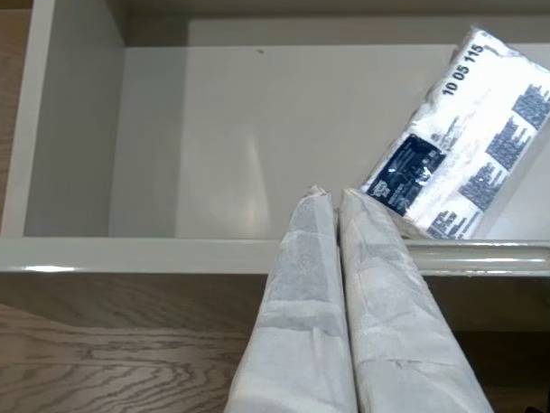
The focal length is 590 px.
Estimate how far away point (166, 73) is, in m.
0.554
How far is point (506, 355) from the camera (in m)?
0.837
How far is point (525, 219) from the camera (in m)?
0.501
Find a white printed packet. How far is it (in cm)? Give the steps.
Pixel: (440, 176)
Edge pixels: (417, 110), (510, 176)
Apparent size = √((510 - 417)² + (176 - 110)²) = 114 px
Physical size ≈ 9.5 cm
Depth = focal length × physical size / apparent size = 590 × 9.5 / 114 = 49.2 cm
